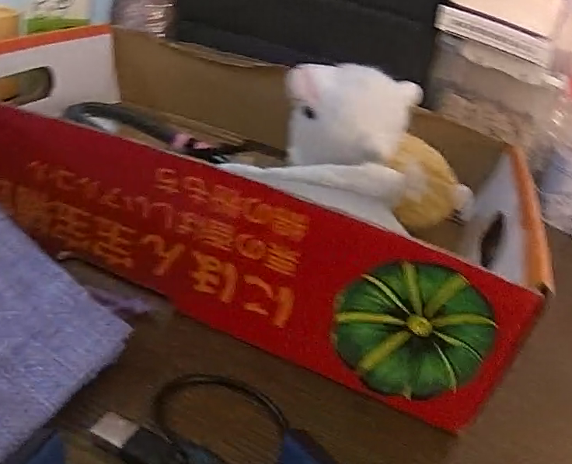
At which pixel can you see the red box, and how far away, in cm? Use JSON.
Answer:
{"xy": [172, 226], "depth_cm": 22.3}

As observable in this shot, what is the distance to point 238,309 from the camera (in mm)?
228

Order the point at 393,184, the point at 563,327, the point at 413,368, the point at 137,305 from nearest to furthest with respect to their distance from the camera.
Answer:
1. the point at 413,368
2. the point at 137,305
3. the point at 393,184
4. the point at 563,327

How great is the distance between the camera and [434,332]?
20.3 centimetres

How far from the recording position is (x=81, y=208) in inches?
9.23

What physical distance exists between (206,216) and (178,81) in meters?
0.26

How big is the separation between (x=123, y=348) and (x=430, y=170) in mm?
205

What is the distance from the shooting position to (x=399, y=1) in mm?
499

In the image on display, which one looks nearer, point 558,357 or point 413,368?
point 413,368

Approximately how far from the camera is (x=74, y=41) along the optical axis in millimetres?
404

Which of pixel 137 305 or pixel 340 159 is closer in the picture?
pixel 137 305

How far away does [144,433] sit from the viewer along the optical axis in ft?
0.57

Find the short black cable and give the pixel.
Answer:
(211, 444)

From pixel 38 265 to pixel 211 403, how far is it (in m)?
0.08

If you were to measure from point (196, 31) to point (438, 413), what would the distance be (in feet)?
1.62

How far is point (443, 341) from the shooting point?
7.98 inches

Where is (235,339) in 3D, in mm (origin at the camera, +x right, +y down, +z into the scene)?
(-21, 45, 237)

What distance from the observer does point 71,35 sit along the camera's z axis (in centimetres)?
40.2

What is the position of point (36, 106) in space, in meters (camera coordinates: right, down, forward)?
(-0.172, -0.093, 0.378)
